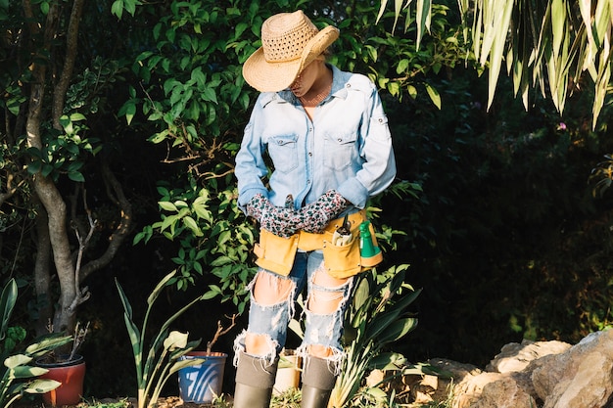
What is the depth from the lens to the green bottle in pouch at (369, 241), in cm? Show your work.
Edges: (367, 220), (370, 268)
Actual size parallel to the image plane ~ 17.4 cm
Size in pixels = sqrt((370 - 367)**2 + (268 - 220)**2) = 48 px
Focal length ~ 860 px
Distance = focal length * actual size / size in pixels = 860 * 17.4 / 48 = 311.7 cm
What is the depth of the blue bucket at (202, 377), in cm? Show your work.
Edges: (202, 351), (202, 404)
Actual size parallel to the image plane ~ 25.3 cm
Size in pixels = 404 - 351 = 53 px
Distance = focal length * actual size / size in pixels = 860 * 25.3 / 53 = 410.5 cm
